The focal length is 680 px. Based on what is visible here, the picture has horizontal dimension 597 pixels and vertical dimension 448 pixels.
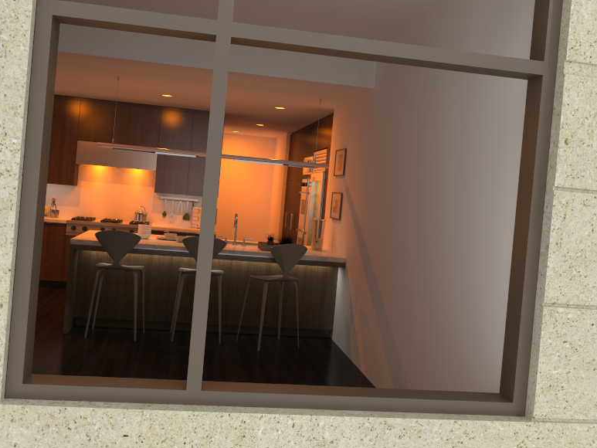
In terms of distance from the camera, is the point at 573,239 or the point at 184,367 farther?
the point at 184,367

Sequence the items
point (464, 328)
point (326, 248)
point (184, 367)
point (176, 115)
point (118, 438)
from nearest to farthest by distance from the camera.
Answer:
point (118, 438) → point (464, 328) → point (184, 367) → point (326, 248) → point (176, 115)

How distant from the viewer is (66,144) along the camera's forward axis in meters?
9.42

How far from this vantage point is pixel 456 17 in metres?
4.48

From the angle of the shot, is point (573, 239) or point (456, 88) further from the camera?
point (456, 88)

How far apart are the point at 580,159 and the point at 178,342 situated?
4.58 metres

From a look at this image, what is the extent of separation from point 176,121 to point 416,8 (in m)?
5.25

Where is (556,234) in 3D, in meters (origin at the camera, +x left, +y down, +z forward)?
(-1.18, 0.05, 3.11)

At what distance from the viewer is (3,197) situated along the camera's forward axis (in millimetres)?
2808

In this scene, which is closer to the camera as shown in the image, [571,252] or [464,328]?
[571,252]

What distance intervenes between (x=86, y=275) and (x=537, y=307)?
498 cm

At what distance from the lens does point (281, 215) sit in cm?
1220

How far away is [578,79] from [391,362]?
2857 millimetres

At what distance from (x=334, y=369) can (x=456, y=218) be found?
243cm

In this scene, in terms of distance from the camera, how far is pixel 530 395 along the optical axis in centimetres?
319

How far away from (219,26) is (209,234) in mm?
895

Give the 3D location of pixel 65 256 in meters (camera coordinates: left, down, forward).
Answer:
(3.09, 0.43, 9.18)

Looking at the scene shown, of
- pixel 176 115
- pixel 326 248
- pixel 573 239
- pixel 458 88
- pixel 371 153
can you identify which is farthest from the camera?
pixel 176 115

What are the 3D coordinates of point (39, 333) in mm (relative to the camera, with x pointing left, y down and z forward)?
(2455, 1036, 6612)

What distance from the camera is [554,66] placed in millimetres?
3143

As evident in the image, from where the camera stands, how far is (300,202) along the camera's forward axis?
10347mm

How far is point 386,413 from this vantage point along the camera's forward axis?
3.10 m

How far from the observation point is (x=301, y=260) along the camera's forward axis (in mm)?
6990
